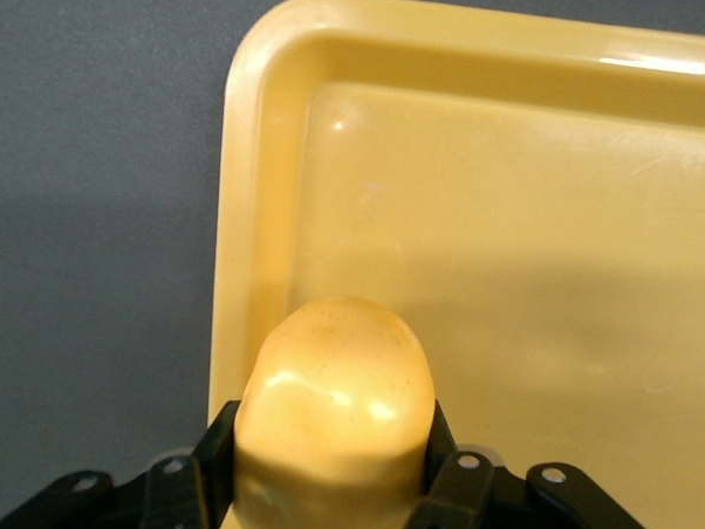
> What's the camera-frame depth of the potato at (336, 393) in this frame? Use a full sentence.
The camera is separated from the potato at (336, 393) by 12.2 cm.
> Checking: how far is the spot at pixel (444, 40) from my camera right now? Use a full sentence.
The distance from the camera to the spot at pixel (444, 40) is 16.1 cm.
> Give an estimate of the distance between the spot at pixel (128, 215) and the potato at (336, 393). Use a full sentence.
As the crow flies, the spot at pixel (128, 215) to the potato at (336, 393) is 13.8 cm.
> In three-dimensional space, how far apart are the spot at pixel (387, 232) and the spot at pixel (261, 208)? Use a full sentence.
The straight-line distance between the spot at pixel (387, 232) and the spot at pixel (261, 208) is 5.4 cm.
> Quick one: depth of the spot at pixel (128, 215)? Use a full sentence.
The image puts the spot at pixel (128, 215) at a depth of 20.4 cm.
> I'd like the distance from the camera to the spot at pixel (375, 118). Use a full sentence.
The z-distance from the camera to the spot at pixel (375, 118) is 18.6 cm.
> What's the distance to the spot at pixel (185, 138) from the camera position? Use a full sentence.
The depth at the spot at pixel (185, 138) is 19.5 cm.
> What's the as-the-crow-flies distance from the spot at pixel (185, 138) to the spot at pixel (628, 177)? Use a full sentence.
The vector from the spot at pixel (185, 138) to the spot at pixel (628, 177) has a length of 18.7 cm.
